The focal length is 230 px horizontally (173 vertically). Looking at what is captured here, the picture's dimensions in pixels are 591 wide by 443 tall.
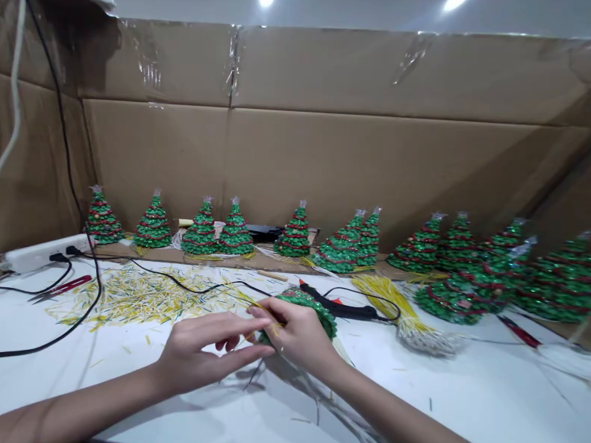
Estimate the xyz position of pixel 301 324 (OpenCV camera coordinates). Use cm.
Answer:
(0.7, 14.5, 24.7)

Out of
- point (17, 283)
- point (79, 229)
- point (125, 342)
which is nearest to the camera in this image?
point (125, 342)

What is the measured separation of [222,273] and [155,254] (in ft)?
0.603

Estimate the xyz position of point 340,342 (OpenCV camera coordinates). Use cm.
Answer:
(6.4, 23.7, 35.8)

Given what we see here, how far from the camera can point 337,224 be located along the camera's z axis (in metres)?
0.727

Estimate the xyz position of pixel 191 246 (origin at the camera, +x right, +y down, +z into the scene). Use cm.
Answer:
(-26.0, 8.2, 54.6)

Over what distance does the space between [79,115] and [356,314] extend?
80.1 cm

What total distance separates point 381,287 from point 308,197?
1.101 feet

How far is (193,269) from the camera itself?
48.0cm

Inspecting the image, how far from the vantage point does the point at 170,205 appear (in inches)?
24.34

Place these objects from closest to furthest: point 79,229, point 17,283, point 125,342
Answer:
point 125,342 < point 17,283 < point 79,229

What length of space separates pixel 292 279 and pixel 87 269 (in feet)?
1.455

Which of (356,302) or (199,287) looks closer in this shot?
(199,287)

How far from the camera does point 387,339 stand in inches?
15.85

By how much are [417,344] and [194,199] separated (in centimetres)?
59.7

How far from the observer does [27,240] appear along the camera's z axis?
1.119 feet

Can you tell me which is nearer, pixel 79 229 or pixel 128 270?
pixel 128 270

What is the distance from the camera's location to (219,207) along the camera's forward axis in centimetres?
63.5

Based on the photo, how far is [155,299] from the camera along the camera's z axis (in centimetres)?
34.0

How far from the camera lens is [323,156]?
0.640 meters

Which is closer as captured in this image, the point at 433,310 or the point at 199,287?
the point at 199,287

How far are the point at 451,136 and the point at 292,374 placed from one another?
712 millimetres

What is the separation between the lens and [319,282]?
1.720ft
